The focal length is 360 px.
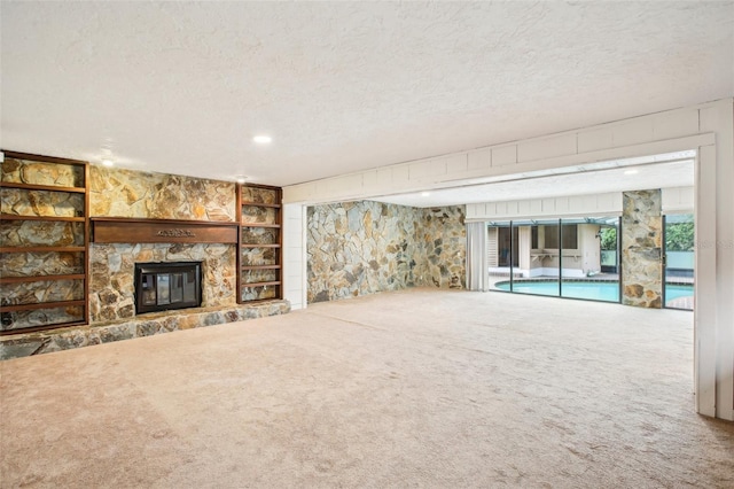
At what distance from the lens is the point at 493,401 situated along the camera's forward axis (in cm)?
287

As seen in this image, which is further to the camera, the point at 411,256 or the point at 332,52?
the point at 411,256

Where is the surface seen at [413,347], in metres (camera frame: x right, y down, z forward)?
(0.56, 1.24, 4.36)

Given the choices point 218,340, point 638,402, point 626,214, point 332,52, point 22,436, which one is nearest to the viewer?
point 332,52

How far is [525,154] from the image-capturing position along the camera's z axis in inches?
143

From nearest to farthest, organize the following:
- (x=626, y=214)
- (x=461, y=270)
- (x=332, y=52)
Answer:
(x=332, y=52), (x=626, y=214), (x=461, y=270)

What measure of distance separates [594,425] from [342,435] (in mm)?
1736

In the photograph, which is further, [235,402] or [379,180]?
[379,180]

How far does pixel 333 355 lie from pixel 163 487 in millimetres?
2286

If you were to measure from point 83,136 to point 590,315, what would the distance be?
294 inches

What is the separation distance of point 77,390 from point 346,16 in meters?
3.60

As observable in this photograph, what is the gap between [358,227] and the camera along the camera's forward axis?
336 inches

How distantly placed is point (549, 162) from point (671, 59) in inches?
58.0

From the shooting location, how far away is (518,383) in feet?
10.6

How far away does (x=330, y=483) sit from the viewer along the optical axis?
188cm

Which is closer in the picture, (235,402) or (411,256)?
(235,402)

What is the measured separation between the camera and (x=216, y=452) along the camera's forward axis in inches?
85.2

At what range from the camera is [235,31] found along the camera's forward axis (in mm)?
1767

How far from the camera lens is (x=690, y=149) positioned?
2811 mm

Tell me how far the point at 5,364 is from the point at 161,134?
2.96 meters

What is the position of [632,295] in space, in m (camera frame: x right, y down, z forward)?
(5.11, 0.98, 6.98)

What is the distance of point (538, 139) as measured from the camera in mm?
3543

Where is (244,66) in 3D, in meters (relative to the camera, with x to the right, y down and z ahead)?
(-0.71, -1.04, 2.11)
